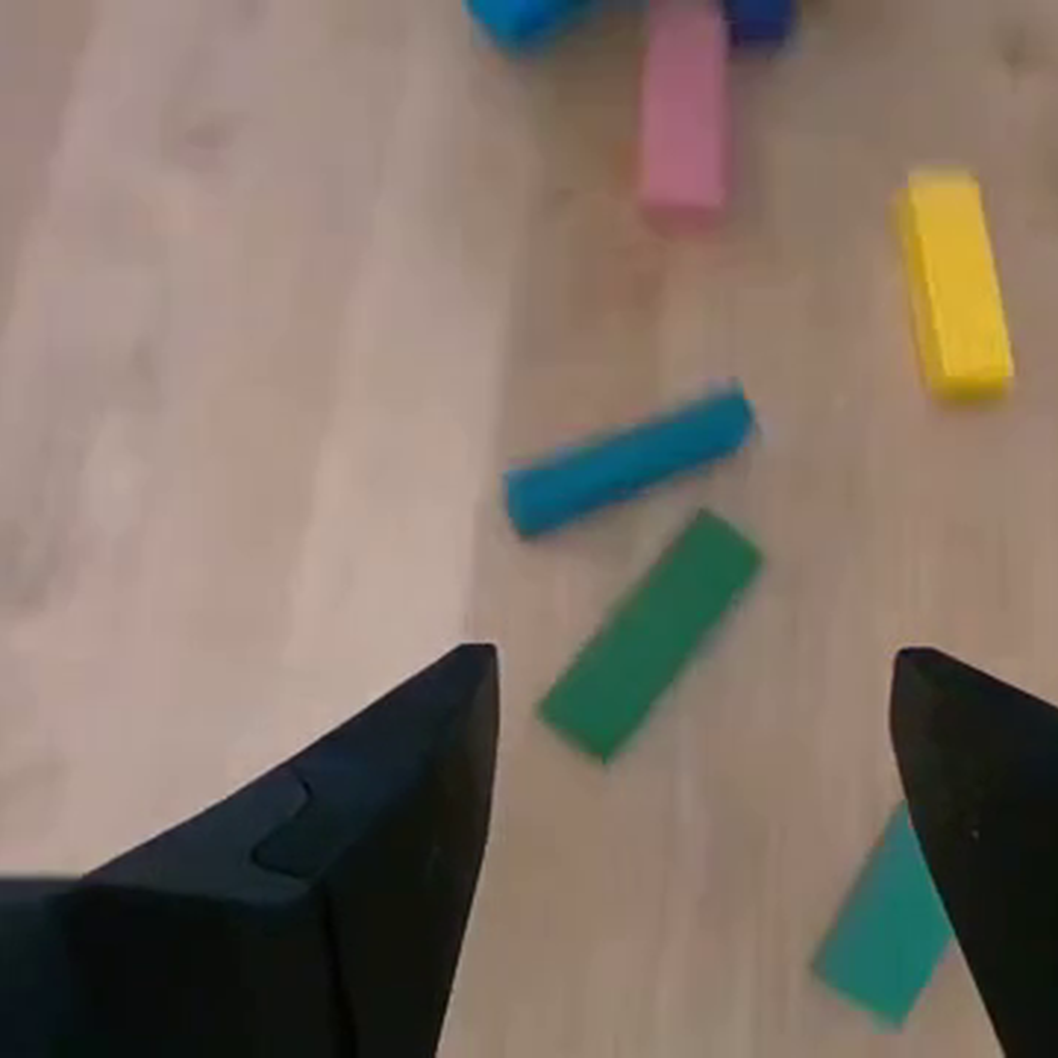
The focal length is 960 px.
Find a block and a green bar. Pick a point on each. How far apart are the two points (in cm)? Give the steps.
Block: pixel (606, 692), depth ≈ 25.6 cm
Green bar: pixel (886, 938), depth ≈ 25.2 cm
Gap across the image ≈ 9.9 cm
Depth gap = 25.6 − 25.2 = 0.4 cm
Straight-line distance = √(gap across the image² + depth gap²) = √(9.9² + 0.4²) = 9.9 cm
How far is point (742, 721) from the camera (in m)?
0.274
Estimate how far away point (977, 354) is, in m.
0.297
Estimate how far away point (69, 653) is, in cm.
25.1
